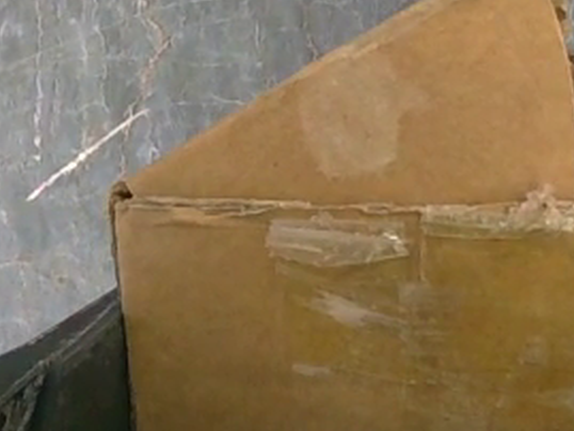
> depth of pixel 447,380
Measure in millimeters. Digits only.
111
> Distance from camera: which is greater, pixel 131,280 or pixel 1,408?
pixel 131,280
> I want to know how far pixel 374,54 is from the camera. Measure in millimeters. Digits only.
113
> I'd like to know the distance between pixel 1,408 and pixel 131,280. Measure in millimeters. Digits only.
35
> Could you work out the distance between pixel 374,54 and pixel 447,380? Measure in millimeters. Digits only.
45
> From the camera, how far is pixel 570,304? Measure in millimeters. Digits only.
105
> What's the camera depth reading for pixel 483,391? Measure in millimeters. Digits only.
110
